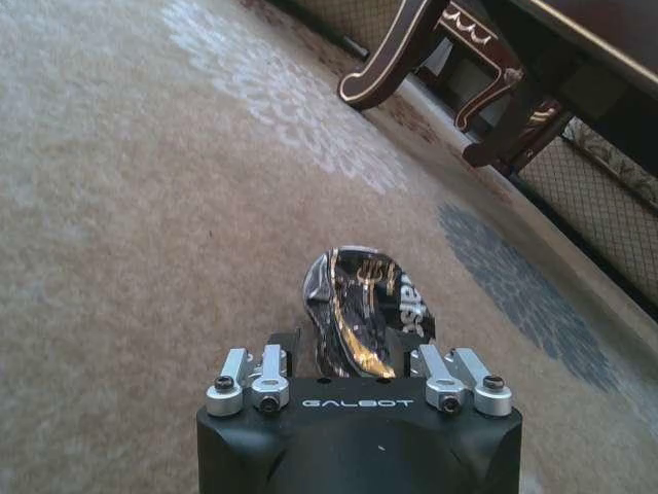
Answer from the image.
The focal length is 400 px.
how far away is point (624, 278) from the camera in this shot
I need it in m. Just the number. Answer: 1.454
point (480, 275) further than 0.2 m from cam Answer: yep
how far is it point (390, 222) to point (624, 278)
I need it in m. Just the number. Answer: 1.411
Quick one: how much further out is point (307, 73) than point (390, 222)? I need it in m. Just the number. Answer: 0.296
